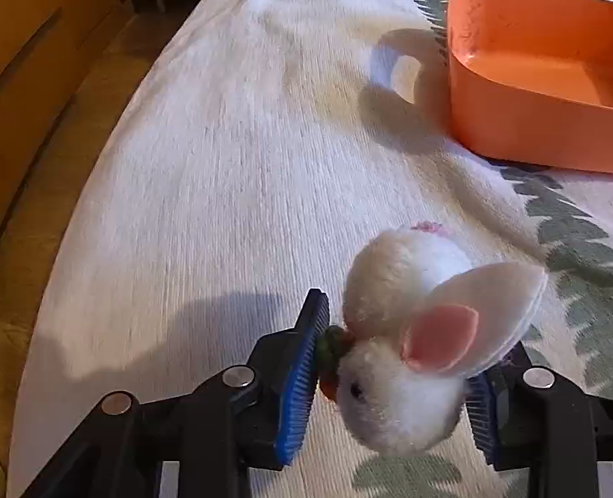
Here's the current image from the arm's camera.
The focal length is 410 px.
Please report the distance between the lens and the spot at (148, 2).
Estimated at 1.197 m.
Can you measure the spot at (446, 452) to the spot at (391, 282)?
It comes to 0.108 m.
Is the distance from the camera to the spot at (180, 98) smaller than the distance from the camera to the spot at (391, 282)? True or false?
false
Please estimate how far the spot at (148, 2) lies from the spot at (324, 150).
Best guess: 1.371 m.
